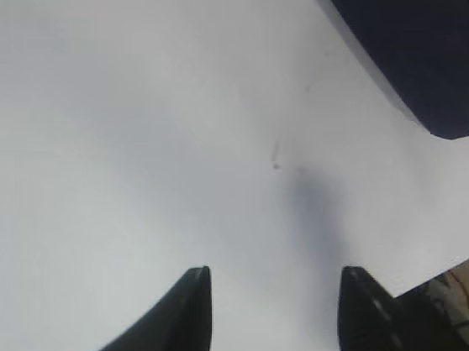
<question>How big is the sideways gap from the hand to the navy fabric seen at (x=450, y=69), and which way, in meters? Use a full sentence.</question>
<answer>The left/right gap between the gripper fingers and the navy fabric seen at (x=450, y=69) measures 0.124 meters right.</answer>
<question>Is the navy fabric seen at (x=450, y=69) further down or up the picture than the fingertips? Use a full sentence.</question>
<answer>The navy fabric seen at (x=450, y=69) is further up in the picture.</answer>
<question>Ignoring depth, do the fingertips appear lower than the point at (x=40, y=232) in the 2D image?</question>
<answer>Yes.</answer>
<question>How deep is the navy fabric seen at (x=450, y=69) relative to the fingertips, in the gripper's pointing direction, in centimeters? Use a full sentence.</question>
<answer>In the gripper's forward direction, the gap from the tips to the navy fabric seen at (x=450, y=69) measures 20.4 centimeters.</answer>
